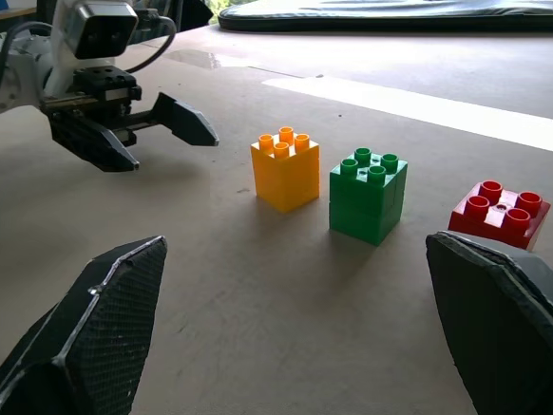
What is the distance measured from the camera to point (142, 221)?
0.805ft

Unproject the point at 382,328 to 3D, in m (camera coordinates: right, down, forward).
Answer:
(0.045, 0.052, 0.164)

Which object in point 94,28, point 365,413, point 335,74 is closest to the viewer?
point 365,413

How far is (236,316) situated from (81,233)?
13.0 cm

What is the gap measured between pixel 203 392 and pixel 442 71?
0.418m

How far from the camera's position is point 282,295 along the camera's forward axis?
185 millimetres

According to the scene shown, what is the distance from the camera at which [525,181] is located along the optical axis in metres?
0.240

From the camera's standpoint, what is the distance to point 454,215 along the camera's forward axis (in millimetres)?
181

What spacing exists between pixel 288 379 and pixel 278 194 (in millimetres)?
117

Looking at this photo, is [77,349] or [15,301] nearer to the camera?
[77,349]

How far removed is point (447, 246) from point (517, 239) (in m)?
0.097

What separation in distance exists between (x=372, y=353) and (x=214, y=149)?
0.217 metres

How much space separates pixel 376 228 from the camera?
8.05 inches

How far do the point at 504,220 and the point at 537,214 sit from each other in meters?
0.017

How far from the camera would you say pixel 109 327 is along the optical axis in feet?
0.221

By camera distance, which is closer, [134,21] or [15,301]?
[15,301]

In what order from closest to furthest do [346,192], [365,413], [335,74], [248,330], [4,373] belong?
[4,373] < [365,413] < [248,330] < [346,192] < [335,74]

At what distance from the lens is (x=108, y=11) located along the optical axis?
0.816ft

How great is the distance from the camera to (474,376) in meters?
0.077

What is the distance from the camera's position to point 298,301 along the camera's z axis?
18.2 centimetres

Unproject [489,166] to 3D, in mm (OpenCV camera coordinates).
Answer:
(144, -28, 259)

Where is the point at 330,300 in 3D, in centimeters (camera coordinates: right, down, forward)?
(2.5, 4.4, 18.0)

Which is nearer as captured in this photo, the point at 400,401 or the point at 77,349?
the point at 77,349
